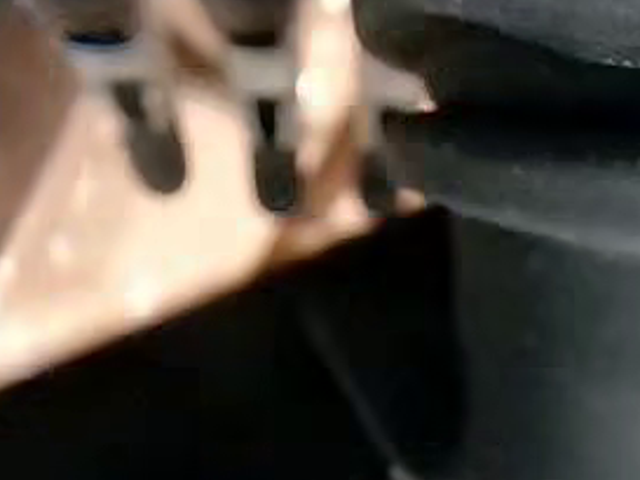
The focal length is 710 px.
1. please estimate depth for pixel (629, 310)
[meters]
0.068 meters
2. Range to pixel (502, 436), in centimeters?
8.2 centimeters
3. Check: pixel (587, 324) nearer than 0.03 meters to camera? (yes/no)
no
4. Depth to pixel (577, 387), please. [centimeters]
7.4 centimeters
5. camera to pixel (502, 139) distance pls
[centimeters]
6.8 centimeters
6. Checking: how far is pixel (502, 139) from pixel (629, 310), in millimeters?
20 millimeters
